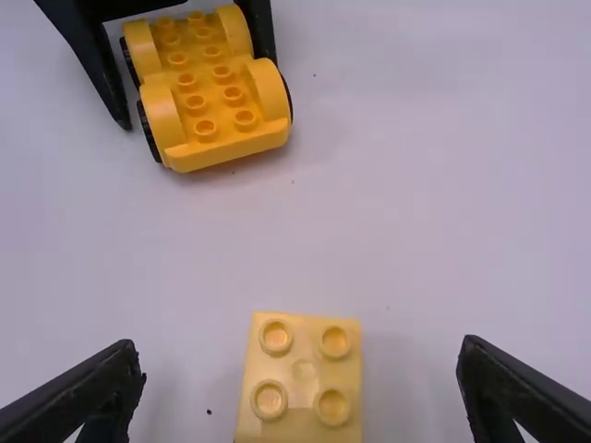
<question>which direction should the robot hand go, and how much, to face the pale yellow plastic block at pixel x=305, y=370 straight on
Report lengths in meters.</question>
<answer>0.002 m right / 0.005 m down</answer>
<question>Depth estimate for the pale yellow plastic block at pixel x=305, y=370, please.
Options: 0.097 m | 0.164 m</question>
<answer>0.097 m</answer>
